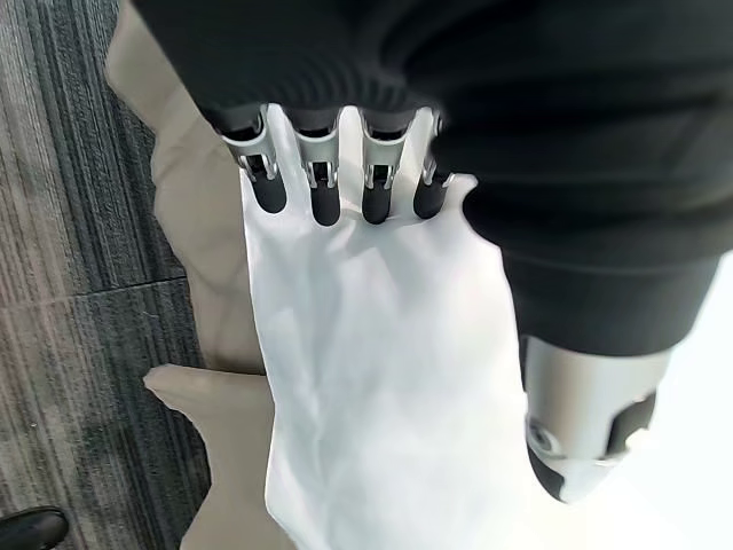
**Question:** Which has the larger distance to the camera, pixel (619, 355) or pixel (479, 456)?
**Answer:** pixel (479, 456)

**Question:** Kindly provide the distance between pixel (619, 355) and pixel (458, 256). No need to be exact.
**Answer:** about 3 inches

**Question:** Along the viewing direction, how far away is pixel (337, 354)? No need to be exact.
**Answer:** about 7 inches

